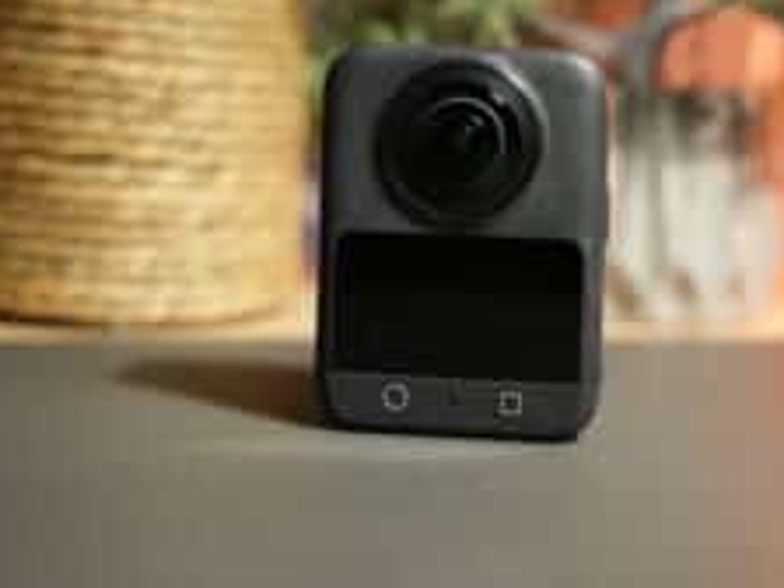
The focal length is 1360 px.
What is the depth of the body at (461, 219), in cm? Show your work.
Endpoints: (461, 48), (461, 436)
Actual span ≈ 8.3 cm
Span in the image = 436 - 48 = 388 px
Depth = focal length · actual span / span in the image = 1360 · 8.3 / 388 = 29.1 cm
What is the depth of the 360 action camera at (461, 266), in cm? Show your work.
Endpoints: (461, 47), (461, 435)
Actual span ≈ 8.4 cm
Span in the image = 435 - 47 = 388 px
Depth = focal length · actual span / span in the image = 1360 · 8.4 / 388 = 29.4 cm
